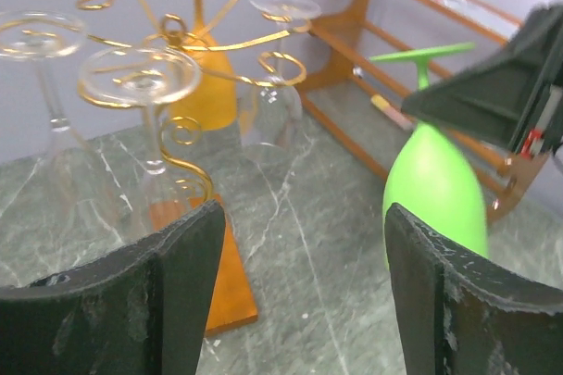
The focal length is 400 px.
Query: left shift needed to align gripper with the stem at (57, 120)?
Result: Yes.
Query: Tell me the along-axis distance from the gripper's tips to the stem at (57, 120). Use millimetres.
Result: 147 mm.
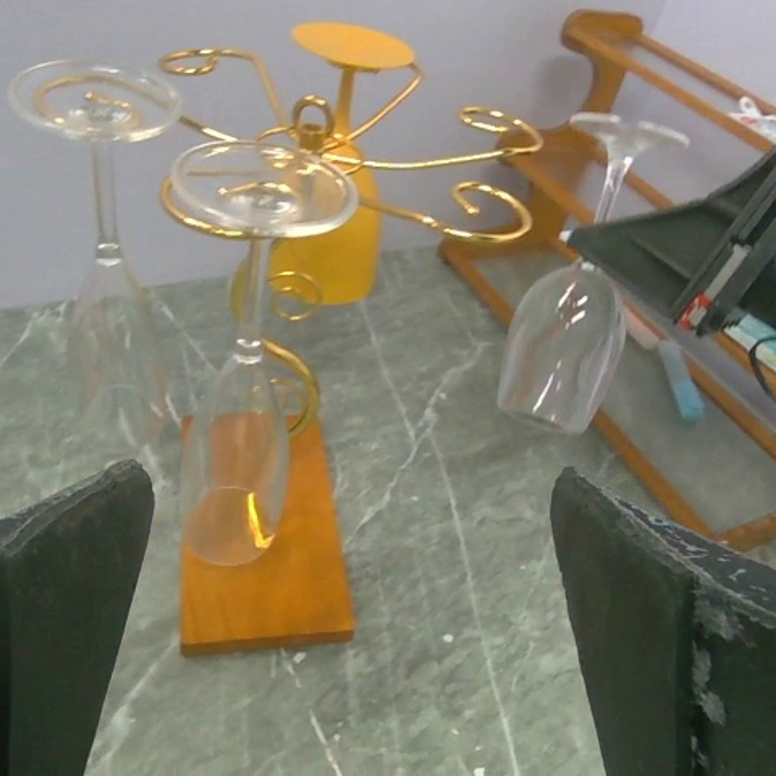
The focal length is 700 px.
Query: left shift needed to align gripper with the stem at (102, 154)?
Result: Yes.
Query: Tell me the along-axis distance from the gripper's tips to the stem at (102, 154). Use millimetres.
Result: 193 mm.
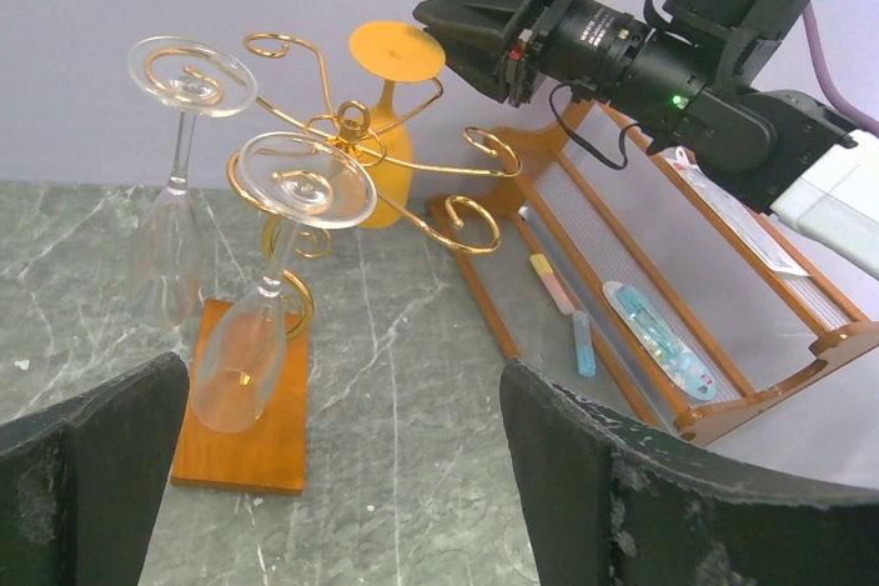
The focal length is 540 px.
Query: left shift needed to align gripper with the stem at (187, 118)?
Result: Yes.
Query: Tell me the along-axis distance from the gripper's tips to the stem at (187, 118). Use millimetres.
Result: 192 mm.
